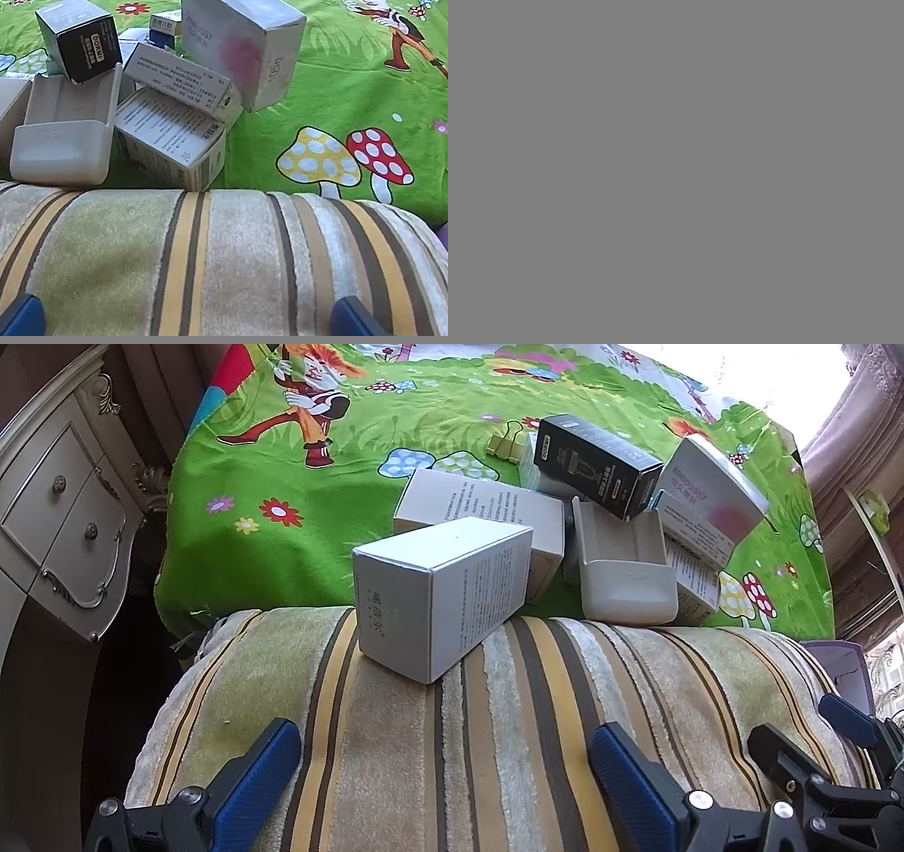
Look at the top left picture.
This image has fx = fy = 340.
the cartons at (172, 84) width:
25 millimetres
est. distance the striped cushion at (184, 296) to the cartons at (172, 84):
138 millimetres
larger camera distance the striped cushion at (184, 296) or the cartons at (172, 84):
the cartons
